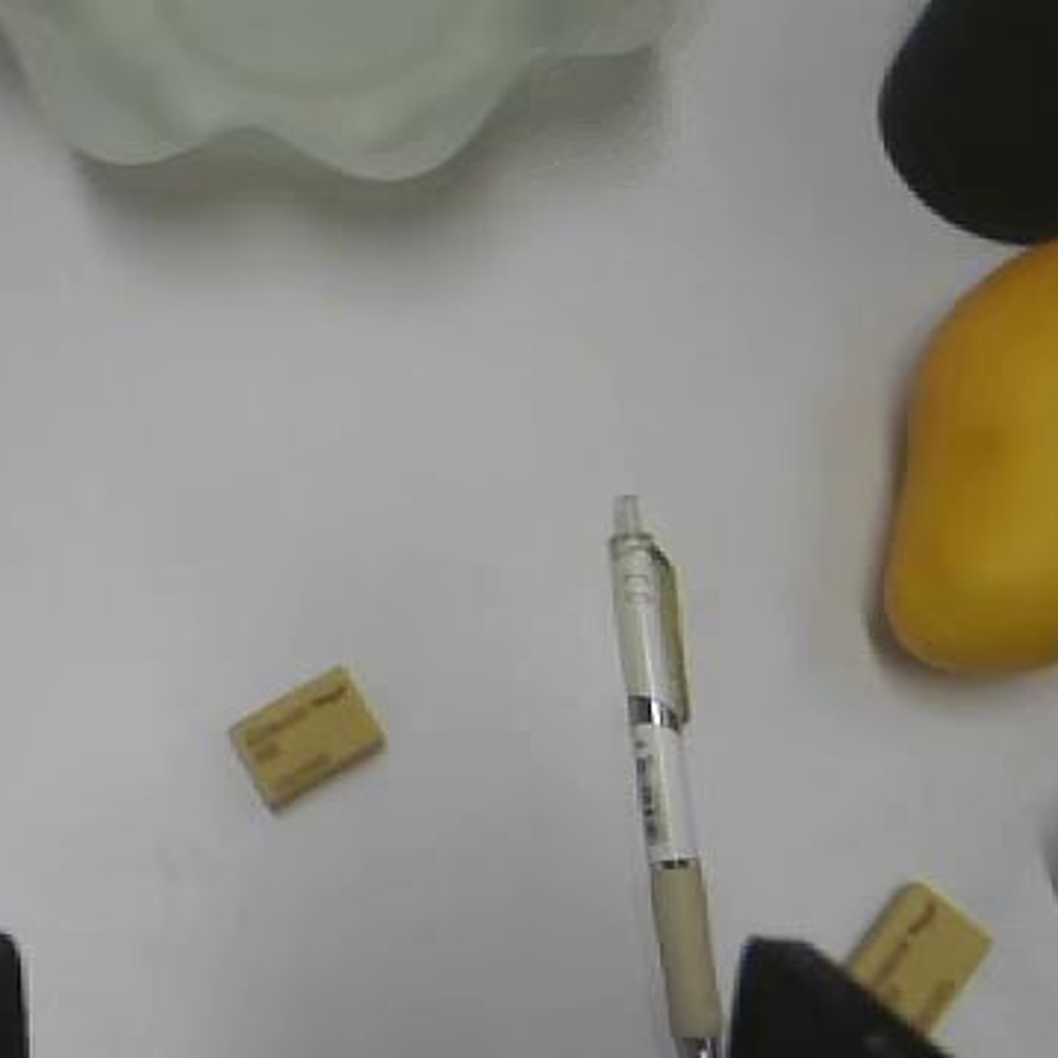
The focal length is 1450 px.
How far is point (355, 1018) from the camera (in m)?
0.329
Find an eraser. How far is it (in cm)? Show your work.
Pixel: (307, 735)
Opposite edges: (248, 773), (367, 702)
Apparent span = sqrt((367 - 248)^2 + (773 - 702)^2) = 139 px
Real span ≈ 3.2 cm
Distance = focal length * real span / apparent span = 1450 * 3.2 / 139 = 33.4 cm
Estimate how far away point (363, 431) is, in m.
0.372
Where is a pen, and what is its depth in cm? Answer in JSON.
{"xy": [655, 785], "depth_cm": 33.9}
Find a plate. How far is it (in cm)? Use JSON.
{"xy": [313, 78], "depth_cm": 39.5}
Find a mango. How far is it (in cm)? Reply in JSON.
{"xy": [1047, 449], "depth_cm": 32.0}
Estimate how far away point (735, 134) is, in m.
0.402
